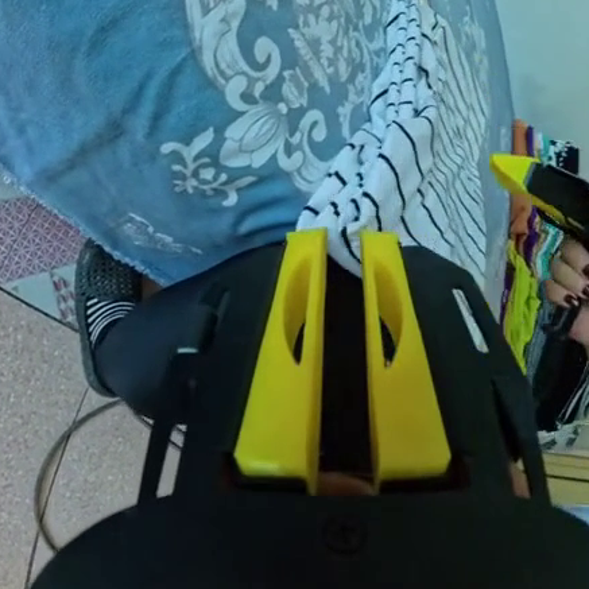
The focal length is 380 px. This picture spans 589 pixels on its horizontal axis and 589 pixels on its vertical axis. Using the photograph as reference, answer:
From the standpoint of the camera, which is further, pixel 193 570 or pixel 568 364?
pixel 568 364

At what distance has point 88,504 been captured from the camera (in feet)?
2.615

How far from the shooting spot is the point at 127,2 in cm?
14.3

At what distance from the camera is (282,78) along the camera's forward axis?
0.214 m

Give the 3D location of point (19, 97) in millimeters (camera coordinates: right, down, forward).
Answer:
(-183, -118, 189)

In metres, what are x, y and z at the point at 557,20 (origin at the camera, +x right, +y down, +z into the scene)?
(0.890, -0.931, 0.873)

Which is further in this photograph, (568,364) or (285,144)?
(568,364)

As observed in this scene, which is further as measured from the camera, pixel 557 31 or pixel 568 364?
pixel 568 364

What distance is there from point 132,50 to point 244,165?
3.90 inches

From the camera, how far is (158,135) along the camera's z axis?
0.681 feet

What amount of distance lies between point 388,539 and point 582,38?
1.592 m

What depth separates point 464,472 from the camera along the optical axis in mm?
61

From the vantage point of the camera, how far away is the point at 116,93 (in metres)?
0.181

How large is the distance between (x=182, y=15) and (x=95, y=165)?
12.8cm

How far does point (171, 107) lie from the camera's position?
19.3cm

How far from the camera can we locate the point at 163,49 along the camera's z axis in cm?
16.8

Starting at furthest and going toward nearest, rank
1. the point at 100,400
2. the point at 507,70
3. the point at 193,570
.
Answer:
the point at 507,70, the point at 100,400, the point at 193,570

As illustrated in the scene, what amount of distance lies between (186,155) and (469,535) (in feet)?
0.767

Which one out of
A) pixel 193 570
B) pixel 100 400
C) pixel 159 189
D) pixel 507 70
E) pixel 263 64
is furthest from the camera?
pixel 507 70

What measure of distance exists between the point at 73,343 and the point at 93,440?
24.0cm

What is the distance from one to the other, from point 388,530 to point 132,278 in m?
0.788

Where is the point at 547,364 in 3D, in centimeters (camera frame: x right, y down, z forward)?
(105.1, 32.3, 136.1)

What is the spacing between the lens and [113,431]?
2.782ft
